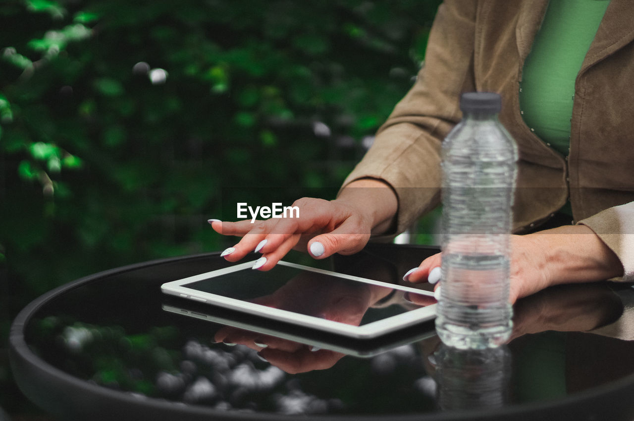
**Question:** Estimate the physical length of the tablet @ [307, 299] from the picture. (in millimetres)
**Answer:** About 250 millimeters

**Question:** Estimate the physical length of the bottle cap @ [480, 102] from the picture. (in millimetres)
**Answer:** About 31 millimeters

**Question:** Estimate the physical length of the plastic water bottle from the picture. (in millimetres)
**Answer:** About 199 millimeters

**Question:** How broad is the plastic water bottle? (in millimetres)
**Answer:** About 52 millimeters

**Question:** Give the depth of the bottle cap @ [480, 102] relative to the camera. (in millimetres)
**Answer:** About 735 millimeters

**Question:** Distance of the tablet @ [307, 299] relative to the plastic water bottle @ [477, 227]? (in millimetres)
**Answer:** About 195 millimeters

